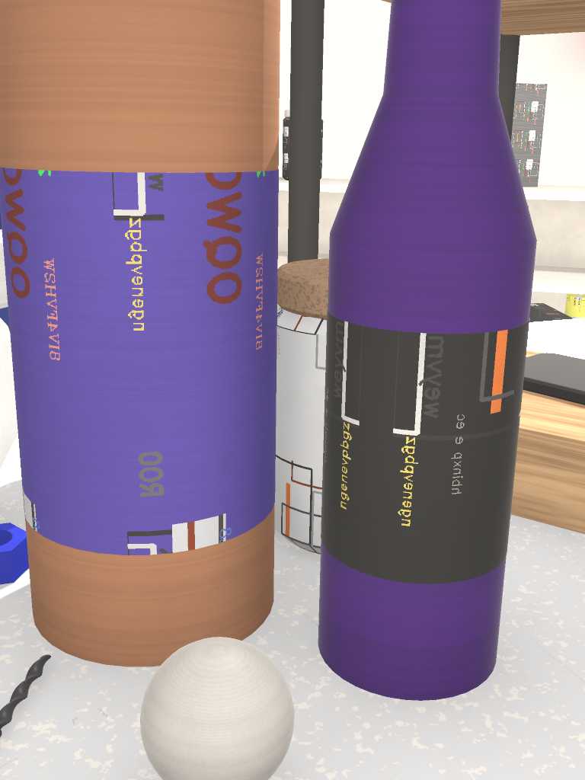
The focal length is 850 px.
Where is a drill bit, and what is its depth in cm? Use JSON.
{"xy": [22, 691], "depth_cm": 25.7}
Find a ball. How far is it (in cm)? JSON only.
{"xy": [217, 713], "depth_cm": 20.3}
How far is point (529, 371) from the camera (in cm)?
53.8
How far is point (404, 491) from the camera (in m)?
0.242
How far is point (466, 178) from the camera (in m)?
0.223
